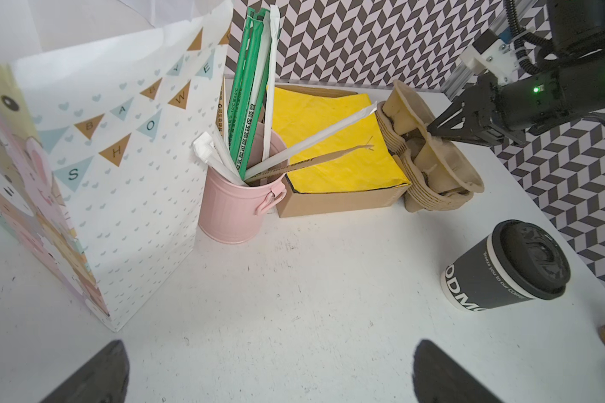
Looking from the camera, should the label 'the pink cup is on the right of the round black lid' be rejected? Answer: yes
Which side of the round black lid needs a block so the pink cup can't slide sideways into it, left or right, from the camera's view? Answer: left
